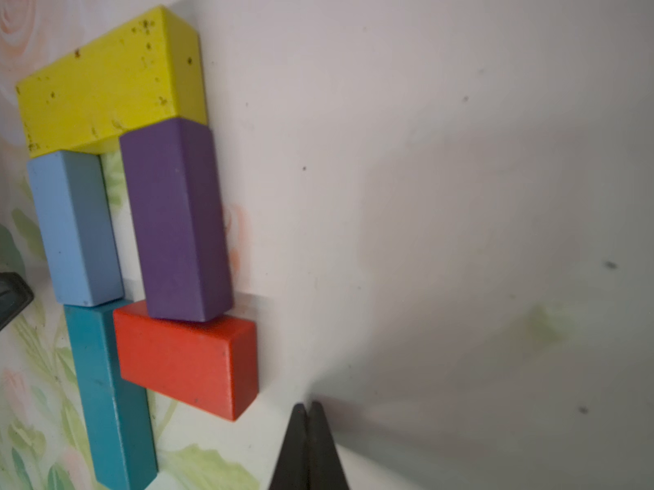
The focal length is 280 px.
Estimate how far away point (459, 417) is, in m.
0.078
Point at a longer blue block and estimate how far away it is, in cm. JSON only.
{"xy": [113, 399], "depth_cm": 12.6}
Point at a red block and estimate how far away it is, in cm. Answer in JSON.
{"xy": [192, 361], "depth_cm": 9.9}
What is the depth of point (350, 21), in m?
0.072
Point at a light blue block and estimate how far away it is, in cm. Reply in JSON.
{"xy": [66, 177], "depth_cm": 11.2}
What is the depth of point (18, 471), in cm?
23.5
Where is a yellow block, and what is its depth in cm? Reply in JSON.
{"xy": [126, 82], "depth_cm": 8.9}
